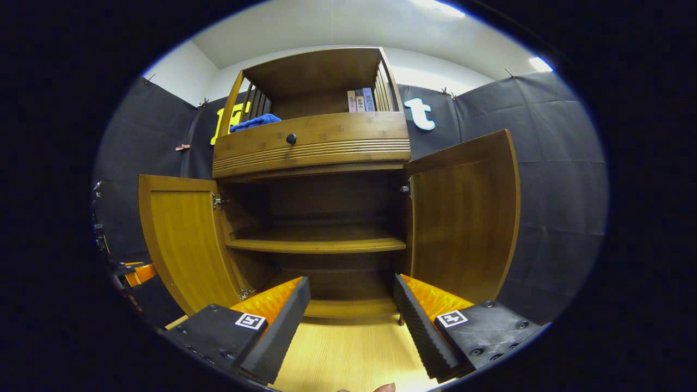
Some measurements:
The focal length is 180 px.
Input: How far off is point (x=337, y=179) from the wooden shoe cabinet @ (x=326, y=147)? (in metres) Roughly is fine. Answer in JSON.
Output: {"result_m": 0.41}
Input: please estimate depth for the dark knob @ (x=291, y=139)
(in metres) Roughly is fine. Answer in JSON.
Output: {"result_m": 0.38}
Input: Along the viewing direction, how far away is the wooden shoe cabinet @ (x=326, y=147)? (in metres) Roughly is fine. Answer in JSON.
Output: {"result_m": 0.40}
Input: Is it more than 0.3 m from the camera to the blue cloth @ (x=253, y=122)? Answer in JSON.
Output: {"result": true}
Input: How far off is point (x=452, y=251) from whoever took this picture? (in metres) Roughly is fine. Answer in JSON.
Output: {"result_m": 0.24}
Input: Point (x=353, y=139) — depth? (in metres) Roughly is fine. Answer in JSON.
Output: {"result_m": 0.40}
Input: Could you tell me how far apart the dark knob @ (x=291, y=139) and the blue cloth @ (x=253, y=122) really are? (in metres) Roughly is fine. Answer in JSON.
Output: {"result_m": 0.21}
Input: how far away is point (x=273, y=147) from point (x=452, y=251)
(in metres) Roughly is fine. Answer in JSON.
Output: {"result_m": 0.47}
